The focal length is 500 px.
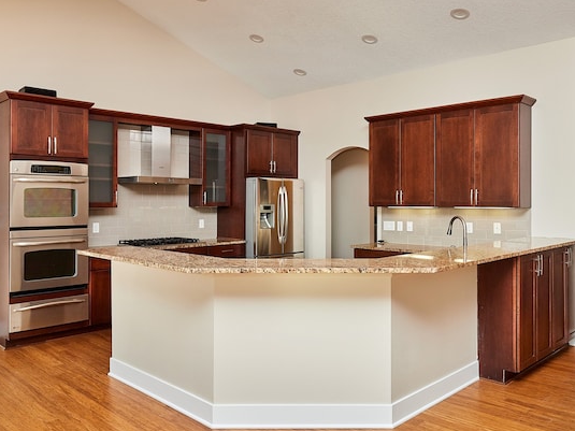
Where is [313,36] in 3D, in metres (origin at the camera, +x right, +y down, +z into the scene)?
(0.28, -1.92, 5.40)

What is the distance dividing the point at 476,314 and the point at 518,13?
2.59 meters

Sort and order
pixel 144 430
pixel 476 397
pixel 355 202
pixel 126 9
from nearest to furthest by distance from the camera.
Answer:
pixel 144 430 < pixel 476 397 < pixel 126 9 < pixel 355 202

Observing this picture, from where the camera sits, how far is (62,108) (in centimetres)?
486

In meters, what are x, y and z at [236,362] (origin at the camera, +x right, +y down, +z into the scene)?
(-0.29, 0.85, 2.93)

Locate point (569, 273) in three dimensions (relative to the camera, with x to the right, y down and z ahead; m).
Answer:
(2.50, 0.52, 4.49)

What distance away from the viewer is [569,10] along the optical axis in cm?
420

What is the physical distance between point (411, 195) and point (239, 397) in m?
3.17

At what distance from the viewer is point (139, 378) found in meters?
3.51

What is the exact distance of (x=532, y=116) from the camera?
489 cm

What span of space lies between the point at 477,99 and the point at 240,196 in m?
2.98

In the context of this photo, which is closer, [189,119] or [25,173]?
[25,173]

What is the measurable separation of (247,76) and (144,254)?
13.5 ft

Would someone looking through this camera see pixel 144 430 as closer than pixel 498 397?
Yes

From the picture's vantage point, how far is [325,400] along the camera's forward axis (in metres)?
2.93

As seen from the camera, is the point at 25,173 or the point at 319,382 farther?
the point at 25,173

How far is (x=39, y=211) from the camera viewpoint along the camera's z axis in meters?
4.73

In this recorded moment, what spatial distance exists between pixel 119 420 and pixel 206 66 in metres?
4.88

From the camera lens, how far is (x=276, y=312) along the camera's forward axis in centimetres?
293

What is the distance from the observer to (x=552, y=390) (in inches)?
138

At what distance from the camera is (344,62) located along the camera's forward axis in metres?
5.89

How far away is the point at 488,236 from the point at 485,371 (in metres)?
1.80

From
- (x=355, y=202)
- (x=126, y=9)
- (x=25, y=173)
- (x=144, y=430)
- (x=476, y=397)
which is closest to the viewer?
(x=144, y=430)
